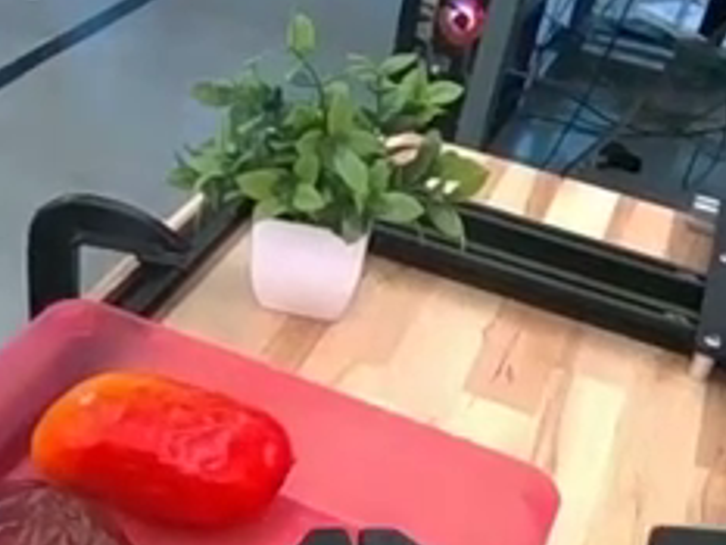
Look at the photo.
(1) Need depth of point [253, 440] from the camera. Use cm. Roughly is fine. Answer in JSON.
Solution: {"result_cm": 45}
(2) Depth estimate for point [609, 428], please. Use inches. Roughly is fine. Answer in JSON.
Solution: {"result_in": 23}
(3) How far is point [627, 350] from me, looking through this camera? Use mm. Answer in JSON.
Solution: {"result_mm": 640}
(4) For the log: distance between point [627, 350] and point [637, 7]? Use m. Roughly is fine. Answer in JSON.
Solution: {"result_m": 2.79}
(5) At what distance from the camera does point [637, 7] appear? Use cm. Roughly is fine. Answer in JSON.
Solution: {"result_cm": 323}
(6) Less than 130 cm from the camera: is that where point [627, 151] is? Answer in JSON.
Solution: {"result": false}
